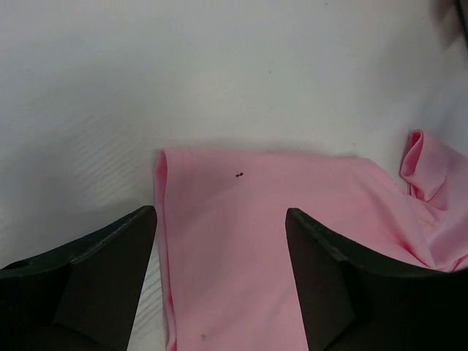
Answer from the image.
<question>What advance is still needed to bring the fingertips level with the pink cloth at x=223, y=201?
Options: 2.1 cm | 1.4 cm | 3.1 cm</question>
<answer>3.1 cm</answer>
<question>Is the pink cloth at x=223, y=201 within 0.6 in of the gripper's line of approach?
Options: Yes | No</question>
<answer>No</answer>
